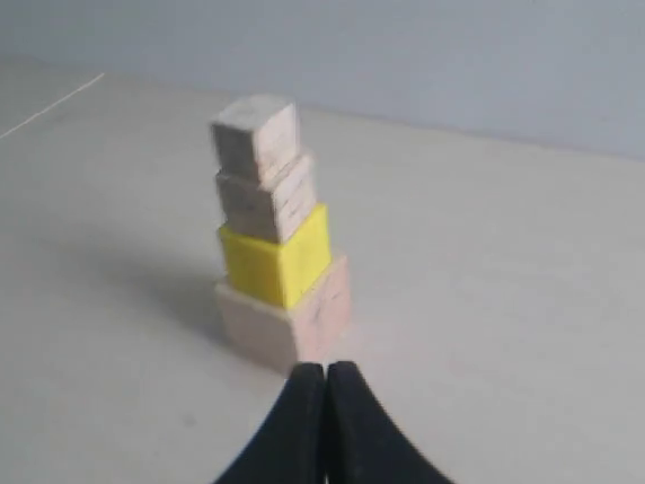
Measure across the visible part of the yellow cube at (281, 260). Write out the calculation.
Actual size ≈ 8.2 cm
Endpoints: (228, 272), (329, 250)
Size in the image = sqrt((329 - 228)^2 + (272 - 250)^2) = 103 px
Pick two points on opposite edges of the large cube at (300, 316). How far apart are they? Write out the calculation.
Actual size ≈ 11.2 cm
Endpoints: (226, 332), (349, 306)
Size in the image = sqrt((349 - 226)^2 + (332 - 306)^2) = 126 px
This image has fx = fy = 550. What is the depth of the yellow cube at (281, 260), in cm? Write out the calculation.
Depth = focal length * actual size / size in the image = 550 * 8.2 / 103 = 43.8 cm
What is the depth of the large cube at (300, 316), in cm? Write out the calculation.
Depth = focal length * actual size / size in the image = 550 * 11.2 / 126 = 48.9 cm
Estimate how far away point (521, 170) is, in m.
0.648
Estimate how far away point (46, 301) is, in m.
0.595
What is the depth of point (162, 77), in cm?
95.2
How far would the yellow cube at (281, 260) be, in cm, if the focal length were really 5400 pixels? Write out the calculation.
Depth = focal length * actual size / size in the image = 5400 * 8.2 / 103 = 429.9 cm
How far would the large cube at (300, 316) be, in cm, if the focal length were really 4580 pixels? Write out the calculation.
Depth = focal length * actual size / size in the image = 4580 * 11.2 / 126 = 407.1 cm
